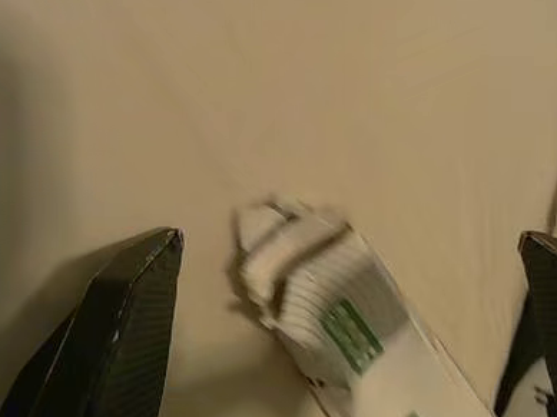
distance camera to the point at (32, 101): 10.2 centimetres
the point at (305, 179) distance from lens: 16.0 centimetres
depth to the point at (251, 208): 14.2 centimetres
the point at (119, 284) camera depth: 8.4 centimetres
viewer distance to the point at (182, 158): 12.5 centimetres
range the point at (182, 158) to the point at (32, 307): 4.3 centimetres
